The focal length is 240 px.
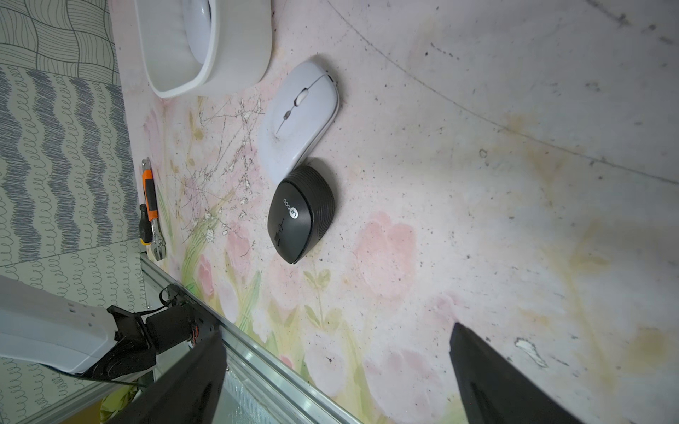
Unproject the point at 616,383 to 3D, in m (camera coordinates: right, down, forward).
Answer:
(0.145, 0.085, 0.123)

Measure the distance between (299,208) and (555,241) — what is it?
167 millimetres

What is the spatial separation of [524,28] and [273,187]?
23.0 centimetres

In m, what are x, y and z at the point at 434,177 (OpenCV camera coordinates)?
(0.067, -0.019, 0.161)

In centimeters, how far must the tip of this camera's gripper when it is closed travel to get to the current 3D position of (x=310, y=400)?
24.6

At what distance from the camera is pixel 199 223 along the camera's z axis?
39.2 cm

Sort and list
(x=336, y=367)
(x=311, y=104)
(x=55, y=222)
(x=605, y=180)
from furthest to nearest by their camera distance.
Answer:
(x=55, y=222) → (x=336, y=367) → (x=311, y=104) → (x=605, y=180)

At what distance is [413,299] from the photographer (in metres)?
0.184

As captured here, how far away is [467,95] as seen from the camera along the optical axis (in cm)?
14.3

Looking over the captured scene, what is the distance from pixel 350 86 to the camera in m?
0.189

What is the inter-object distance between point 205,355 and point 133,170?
720 mm

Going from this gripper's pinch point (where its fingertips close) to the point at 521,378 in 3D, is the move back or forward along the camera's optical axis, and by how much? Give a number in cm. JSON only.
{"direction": "back", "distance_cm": 2.9}

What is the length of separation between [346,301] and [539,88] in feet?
0.650

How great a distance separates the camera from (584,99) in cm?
11.5

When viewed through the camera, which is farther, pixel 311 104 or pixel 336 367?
pixel 336 367

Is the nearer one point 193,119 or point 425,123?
point 425,123

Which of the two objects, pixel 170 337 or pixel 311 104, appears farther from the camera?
pixel 170 337

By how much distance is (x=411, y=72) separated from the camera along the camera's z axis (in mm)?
160

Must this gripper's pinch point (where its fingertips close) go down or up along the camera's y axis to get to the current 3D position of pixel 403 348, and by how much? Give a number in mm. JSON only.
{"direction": "down", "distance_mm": 57}

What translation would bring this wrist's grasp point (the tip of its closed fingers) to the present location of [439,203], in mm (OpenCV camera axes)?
(70, -53, 66)

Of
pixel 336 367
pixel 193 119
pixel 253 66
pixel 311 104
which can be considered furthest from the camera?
pixel 193 119

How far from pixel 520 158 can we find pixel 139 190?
69.9 centimetres

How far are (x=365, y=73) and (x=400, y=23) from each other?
0.036 meters

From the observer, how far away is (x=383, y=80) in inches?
6.80

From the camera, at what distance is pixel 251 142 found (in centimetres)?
27.9

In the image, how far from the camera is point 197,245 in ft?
1.344

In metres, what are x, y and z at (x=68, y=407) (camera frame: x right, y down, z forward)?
(-0.628, 0.439, 0.559)
